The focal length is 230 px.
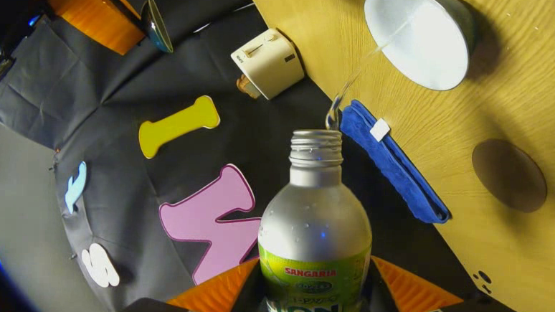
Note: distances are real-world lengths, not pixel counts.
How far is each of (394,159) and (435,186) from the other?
3.15 inches

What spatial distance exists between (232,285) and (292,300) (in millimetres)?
30

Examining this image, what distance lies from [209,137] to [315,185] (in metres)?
0.456

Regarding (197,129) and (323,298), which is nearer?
(323,298)

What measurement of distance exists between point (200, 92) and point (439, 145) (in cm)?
58.4

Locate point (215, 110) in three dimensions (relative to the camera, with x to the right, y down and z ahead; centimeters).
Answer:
(-15.5, -12.6, 54.6)

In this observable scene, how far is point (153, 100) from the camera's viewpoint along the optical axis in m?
0.600

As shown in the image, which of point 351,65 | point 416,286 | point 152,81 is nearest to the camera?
point 416,286

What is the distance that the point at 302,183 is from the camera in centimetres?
9.8

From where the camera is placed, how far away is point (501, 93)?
78mm

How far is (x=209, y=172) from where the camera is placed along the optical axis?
0.476 meters

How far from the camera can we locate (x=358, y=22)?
175mm

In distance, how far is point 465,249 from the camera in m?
0.246

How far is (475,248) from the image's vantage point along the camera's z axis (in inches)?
8.32

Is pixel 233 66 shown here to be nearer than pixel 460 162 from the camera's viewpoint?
No

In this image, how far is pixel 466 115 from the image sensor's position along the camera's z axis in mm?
123

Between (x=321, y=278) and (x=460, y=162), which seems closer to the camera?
(x=321, y=278)

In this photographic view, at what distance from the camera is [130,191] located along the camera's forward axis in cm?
50.8

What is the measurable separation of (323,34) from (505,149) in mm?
262

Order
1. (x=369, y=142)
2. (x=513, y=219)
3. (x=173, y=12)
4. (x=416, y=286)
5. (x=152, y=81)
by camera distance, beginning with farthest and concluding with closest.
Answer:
1. (x=152, y=81)
2. (x=173, y=12)
3. (x=369, y=142)
4. (x=513, y=219)
5. (x=416, y=286)

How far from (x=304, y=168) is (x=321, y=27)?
0.824ft

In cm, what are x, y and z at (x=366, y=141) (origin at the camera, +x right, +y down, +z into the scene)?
(14.7, -2.8, 36.5)

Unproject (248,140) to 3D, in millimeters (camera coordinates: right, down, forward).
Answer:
(-62, -36, 488)
